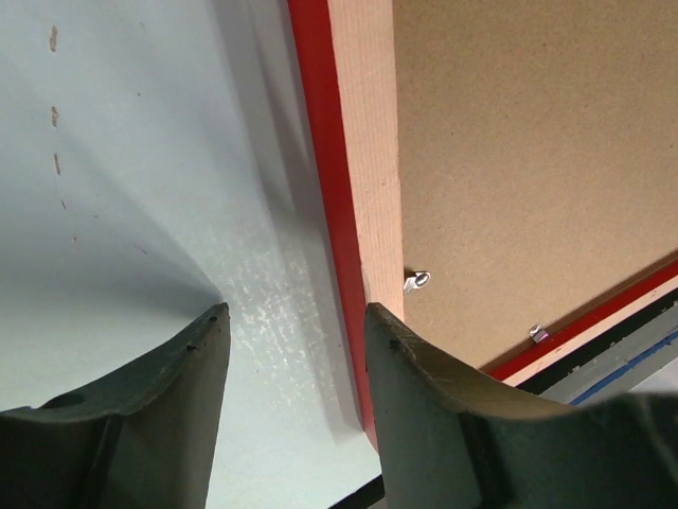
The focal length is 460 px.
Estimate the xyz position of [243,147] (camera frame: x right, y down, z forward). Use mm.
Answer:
(-26, -28, 120)

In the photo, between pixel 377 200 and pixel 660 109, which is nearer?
pixel 377 200

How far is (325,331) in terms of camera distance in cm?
18.2

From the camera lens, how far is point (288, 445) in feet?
0.718

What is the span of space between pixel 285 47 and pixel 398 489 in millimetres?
105

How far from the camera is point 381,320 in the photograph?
124 mm

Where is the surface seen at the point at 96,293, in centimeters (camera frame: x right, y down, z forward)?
(-6.7, 1.1, 12.1)

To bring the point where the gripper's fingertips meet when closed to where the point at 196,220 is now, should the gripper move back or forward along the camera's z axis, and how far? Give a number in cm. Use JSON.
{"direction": "back", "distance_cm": 2.4}

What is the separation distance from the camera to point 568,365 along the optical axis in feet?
1.179

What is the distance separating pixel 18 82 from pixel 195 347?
66mm

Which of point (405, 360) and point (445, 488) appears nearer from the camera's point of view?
point (445, 488)

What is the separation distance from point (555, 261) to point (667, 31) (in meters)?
0.100

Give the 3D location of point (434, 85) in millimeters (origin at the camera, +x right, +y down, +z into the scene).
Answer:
(26, -47, 130)

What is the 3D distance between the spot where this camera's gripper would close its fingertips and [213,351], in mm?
36

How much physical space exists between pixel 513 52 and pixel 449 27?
2.7 centimetres

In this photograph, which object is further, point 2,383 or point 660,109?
point 660,109

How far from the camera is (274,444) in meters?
0.212

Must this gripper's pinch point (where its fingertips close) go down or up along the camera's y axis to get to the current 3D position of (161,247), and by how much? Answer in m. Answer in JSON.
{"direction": "up", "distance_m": 0.021}

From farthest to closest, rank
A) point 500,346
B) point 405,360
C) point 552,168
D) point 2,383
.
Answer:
point 500,346 → point 552,168 → point 2,383 → point 405,360

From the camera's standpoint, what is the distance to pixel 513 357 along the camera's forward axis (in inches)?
10.55

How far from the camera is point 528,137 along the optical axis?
16.4cm

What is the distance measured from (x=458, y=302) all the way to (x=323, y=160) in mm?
104

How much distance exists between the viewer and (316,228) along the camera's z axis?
0.487ft

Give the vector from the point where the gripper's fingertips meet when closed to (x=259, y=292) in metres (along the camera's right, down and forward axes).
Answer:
(-0.012, -0.007, 0.003)

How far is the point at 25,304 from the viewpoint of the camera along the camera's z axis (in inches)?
4.42

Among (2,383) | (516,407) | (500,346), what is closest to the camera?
(516,407)

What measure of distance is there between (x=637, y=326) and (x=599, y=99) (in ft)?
0.899
